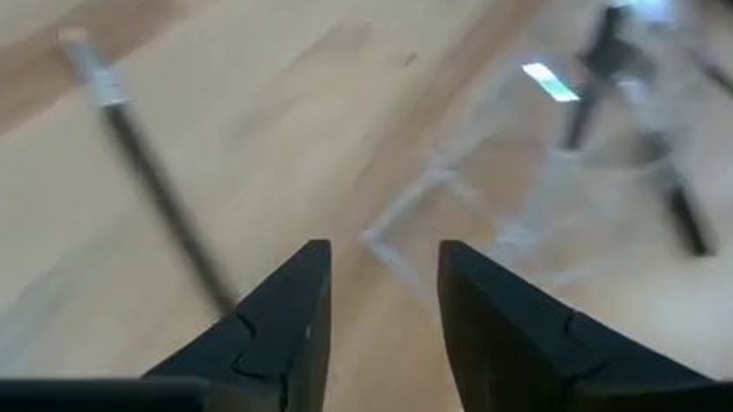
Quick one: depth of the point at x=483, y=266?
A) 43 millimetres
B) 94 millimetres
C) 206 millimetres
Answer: B)
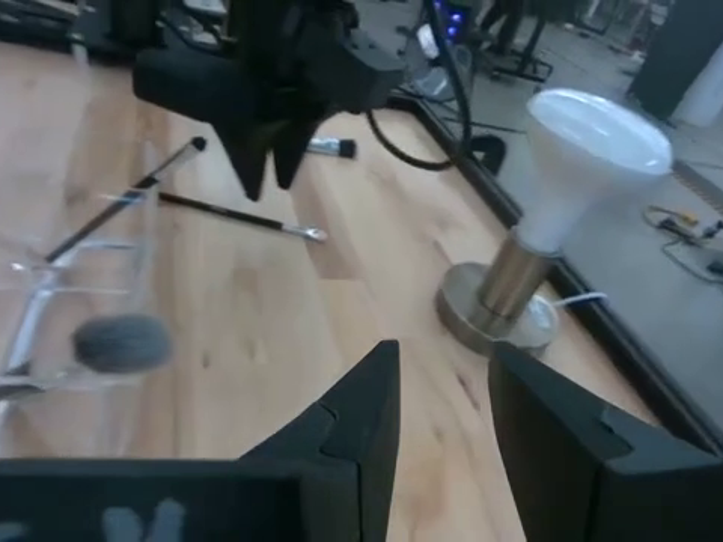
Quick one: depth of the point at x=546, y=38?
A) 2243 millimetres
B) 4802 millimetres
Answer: B)
